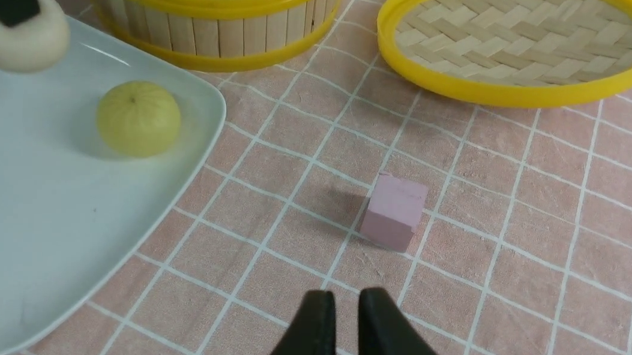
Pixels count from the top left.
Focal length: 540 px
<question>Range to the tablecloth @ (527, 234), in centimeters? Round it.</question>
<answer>Depth: 39 centimeters.</answer>
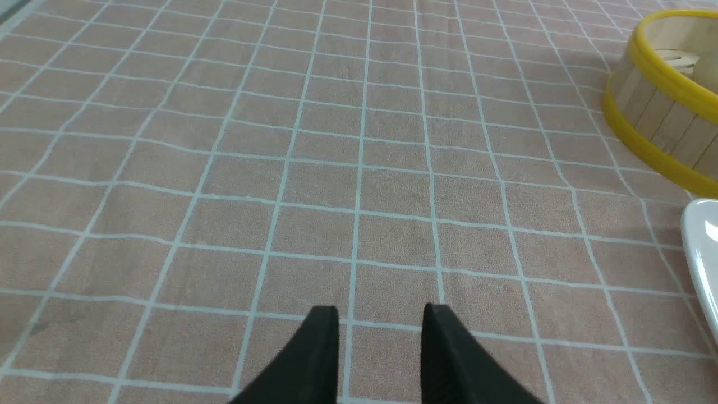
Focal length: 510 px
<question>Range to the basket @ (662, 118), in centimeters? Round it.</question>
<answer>Depth: 38 centimeters.</answer>
